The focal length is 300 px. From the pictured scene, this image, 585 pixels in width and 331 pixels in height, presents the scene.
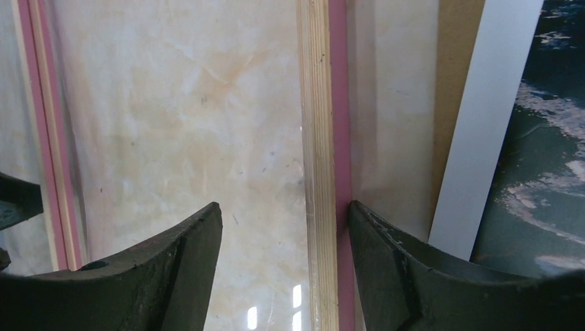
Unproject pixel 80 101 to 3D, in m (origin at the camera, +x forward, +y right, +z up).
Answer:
(0.303, -0.218, 0.068)

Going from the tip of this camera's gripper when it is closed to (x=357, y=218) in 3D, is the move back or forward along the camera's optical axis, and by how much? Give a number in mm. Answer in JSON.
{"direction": "back", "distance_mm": 20}

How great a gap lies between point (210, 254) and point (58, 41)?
331 mm

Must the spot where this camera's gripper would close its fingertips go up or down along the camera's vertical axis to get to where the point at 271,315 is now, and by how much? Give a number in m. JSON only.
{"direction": "down", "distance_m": 0.075}

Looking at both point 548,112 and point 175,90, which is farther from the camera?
point 175,90

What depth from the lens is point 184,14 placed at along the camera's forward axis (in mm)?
200

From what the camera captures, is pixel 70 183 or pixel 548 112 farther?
pixel 70 183

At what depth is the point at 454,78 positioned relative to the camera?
118mm

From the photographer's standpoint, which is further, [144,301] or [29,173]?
[29,173]

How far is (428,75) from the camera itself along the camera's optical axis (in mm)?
123

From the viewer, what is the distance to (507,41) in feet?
0.35

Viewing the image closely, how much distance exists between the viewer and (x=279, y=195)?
0.574ft

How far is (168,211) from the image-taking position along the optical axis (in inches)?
9.45

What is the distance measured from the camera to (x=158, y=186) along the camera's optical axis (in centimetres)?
24.4

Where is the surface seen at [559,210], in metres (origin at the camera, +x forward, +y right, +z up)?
(0.104, 0.094, -0.015)

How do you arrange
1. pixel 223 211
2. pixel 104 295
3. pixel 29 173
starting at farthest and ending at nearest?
pixel 29 173
pixel 223 211
pixel 104 295

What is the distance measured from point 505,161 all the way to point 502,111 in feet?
0.06

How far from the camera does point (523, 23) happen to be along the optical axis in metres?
0.10

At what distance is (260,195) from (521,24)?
145 millimetres

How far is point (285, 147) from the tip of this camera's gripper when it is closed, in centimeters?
3.7

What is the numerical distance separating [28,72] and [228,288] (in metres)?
0.33

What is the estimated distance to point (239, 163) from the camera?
0.19 meters

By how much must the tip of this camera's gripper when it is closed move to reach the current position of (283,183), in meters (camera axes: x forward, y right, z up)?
(0.023, -0.002, 0.011)

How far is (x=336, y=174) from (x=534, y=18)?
0.304 ft

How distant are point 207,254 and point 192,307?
0.075 ft

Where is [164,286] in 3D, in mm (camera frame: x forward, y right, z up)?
(80, -35, -32)

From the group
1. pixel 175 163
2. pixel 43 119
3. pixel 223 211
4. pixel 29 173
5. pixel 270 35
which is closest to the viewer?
pixel 270 35
